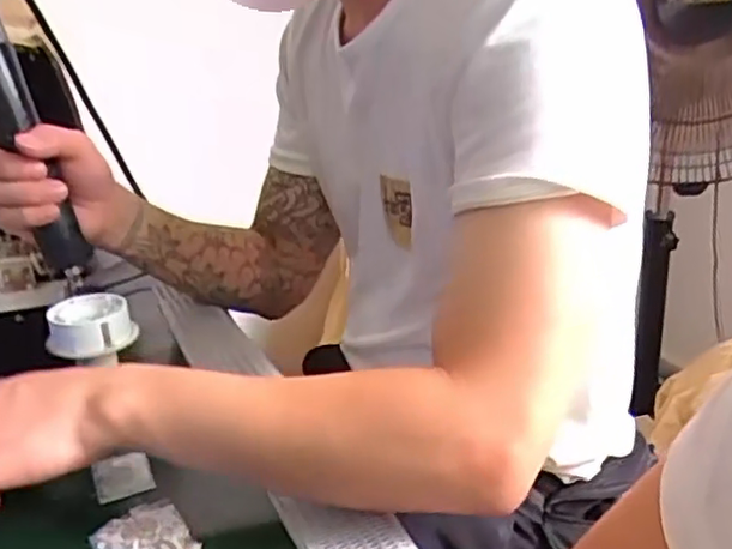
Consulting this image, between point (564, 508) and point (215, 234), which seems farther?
point (215, 234)

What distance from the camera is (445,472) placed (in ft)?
1.324

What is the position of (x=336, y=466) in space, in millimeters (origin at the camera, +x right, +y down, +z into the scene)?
(-17, 108, 420)

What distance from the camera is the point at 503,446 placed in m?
0.401

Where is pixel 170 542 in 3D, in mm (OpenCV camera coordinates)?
(-114, 157, 444)

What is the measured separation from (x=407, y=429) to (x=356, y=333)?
0.970 feet

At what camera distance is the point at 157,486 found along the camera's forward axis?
50.3 cm

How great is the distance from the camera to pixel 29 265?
613mm

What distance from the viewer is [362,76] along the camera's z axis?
1.939 ft

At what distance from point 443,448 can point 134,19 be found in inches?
22.70

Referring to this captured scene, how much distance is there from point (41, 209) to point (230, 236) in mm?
194

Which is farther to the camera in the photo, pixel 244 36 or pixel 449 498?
pixel 244 36

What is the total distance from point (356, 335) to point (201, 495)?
0.233 meters

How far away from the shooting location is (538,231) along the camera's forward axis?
0.430 meters

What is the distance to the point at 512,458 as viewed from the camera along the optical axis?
40.2 centimetres

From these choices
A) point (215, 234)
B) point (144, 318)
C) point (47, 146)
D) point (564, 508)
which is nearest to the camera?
point (47, 146)

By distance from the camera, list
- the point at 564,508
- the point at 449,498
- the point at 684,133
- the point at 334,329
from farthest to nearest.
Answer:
1. the point at 334,329
2. the point at 684,133
3. the point at 564,508
4. the point at 449,498

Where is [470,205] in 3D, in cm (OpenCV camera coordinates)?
(6.1, -3.9, 44.3)

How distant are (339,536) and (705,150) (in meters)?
0.855

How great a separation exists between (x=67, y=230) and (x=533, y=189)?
0.362 metres

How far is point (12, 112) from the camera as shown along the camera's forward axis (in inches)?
22.23

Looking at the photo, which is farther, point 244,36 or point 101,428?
point 244,36

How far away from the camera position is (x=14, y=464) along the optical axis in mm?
435
